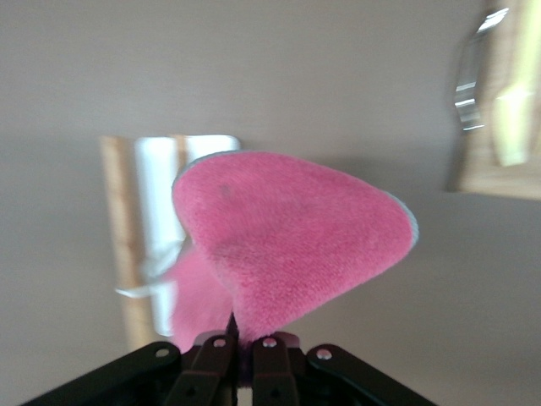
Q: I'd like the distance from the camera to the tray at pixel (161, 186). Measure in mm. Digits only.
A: 363
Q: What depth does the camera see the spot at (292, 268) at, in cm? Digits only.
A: 14.1
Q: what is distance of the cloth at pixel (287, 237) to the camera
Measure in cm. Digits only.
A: 14.9
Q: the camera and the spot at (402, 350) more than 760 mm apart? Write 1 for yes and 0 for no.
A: 0
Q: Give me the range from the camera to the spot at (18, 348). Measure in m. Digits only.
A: 0.429
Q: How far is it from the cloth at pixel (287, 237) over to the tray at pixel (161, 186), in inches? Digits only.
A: 10.0
